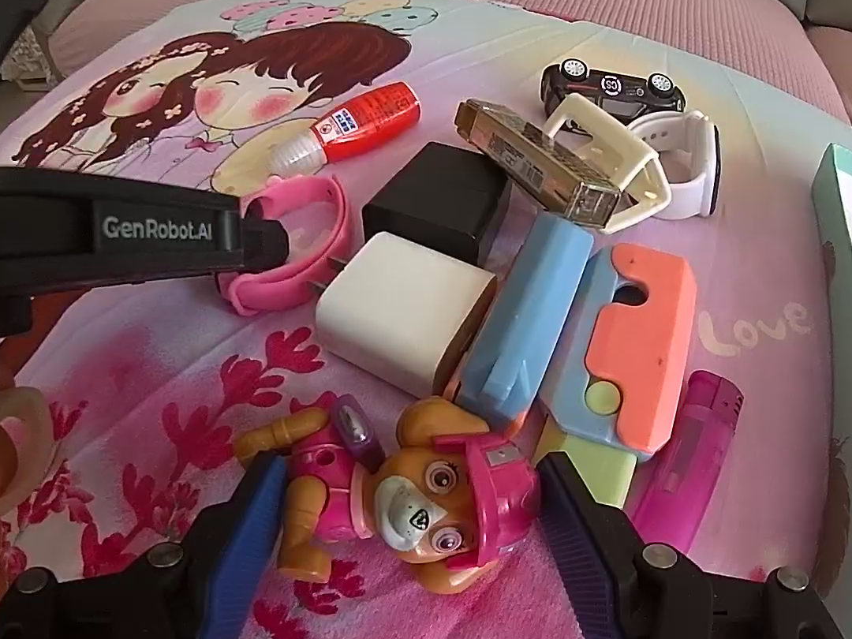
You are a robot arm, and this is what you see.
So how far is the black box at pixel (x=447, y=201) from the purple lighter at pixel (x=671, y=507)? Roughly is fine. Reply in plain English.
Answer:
My estimate is 0.12m.
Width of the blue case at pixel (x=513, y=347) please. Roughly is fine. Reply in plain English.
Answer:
0.02m wide.
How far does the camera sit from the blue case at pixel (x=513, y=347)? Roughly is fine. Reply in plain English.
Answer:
Estimated at 0.12m.
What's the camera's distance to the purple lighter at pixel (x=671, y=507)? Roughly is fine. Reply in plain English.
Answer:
It's about 0.11m away.
